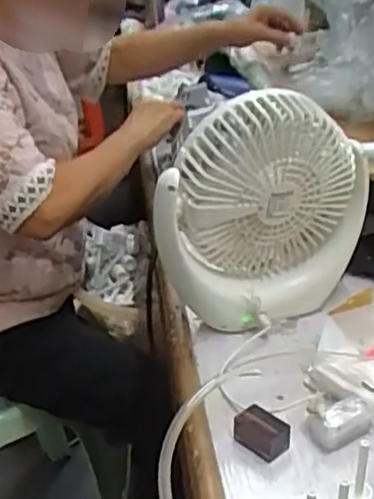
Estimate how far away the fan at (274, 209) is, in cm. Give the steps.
Edge pixels: (251, 91), (251, 328)
Physical span ≈ 21.6 cm
Span in pixels = 328 - 91 = 237 px
Focal length ≈ 680 px
Depth = focal length · physical span / span in pixels = 680 · 21.6 / 237 = 62.0 cm
